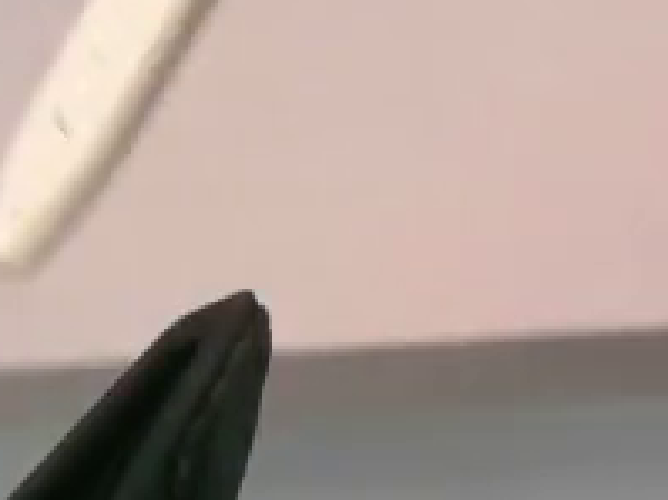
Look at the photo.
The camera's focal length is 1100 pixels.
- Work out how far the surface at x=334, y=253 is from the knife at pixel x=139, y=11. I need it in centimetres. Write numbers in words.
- ten centimetres
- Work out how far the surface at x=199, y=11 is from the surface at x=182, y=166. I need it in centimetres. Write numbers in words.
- six centimetres
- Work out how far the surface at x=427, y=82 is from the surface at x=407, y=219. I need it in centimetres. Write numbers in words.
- four centimetres
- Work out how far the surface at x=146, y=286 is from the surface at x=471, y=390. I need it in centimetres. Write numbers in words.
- seven centimetres
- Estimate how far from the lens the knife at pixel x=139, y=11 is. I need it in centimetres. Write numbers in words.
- twenty-nine centimetres
